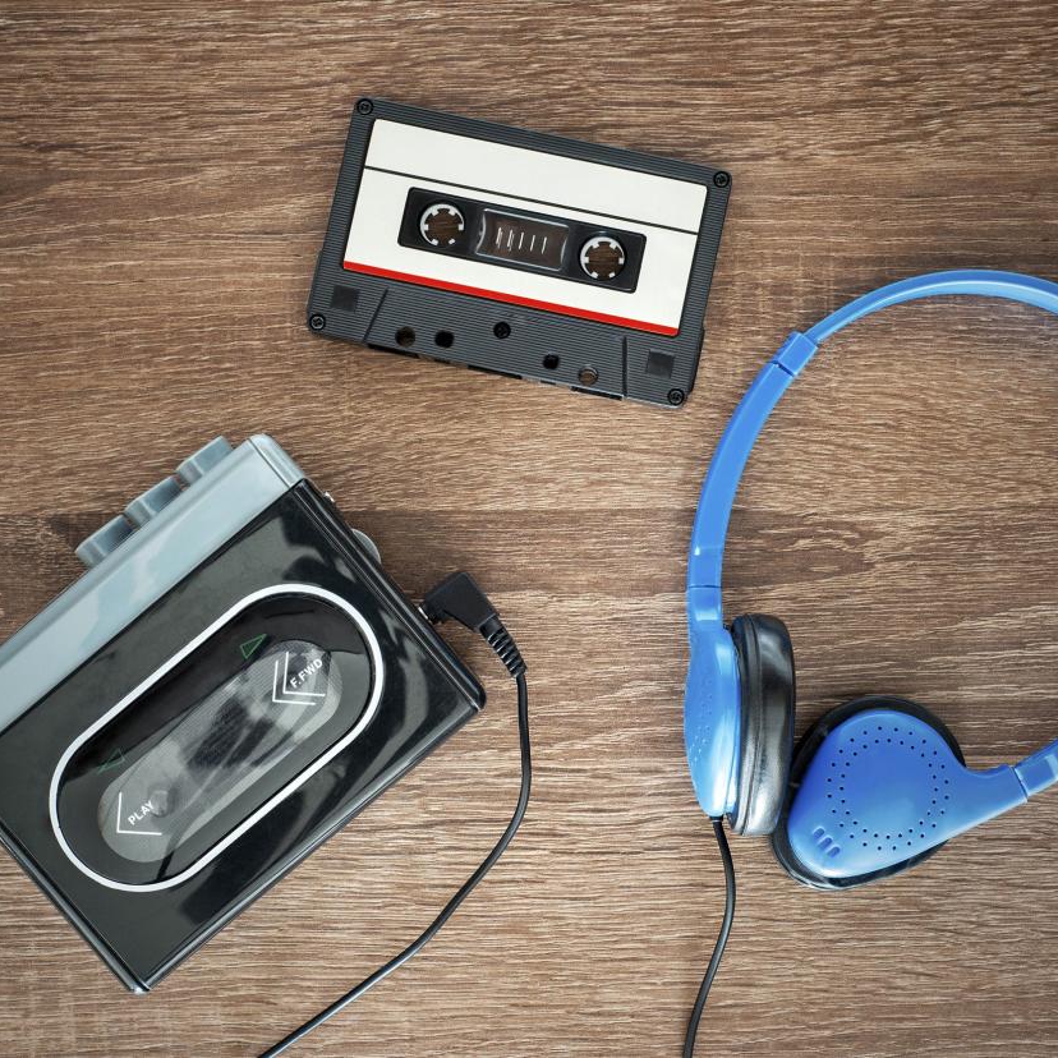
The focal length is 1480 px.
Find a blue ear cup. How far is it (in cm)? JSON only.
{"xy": [879, 795], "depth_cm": 38.3}
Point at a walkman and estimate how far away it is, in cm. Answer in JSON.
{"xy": [202, 708], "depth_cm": 37.1}
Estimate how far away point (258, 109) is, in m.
0.413
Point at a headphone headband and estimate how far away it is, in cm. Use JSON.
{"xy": [781, 380], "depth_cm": 38.2}
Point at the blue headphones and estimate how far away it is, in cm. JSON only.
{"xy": [889, 743], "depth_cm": 38.8}
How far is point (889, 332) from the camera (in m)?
0.412
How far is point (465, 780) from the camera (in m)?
0.405
